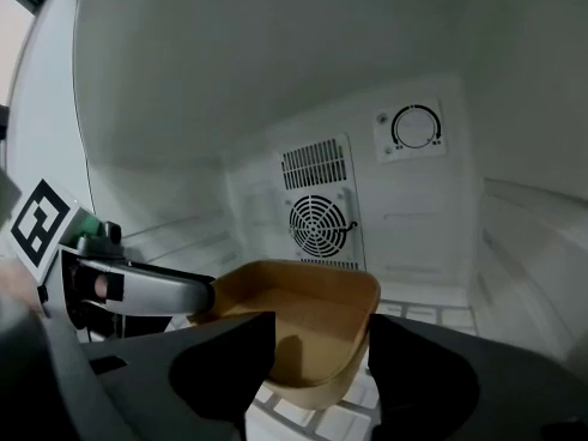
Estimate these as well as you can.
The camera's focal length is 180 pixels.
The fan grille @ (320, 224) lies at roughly 21.1 centimeters from the camera.
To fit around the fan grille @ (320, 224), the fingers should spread 8.0 centimeters.
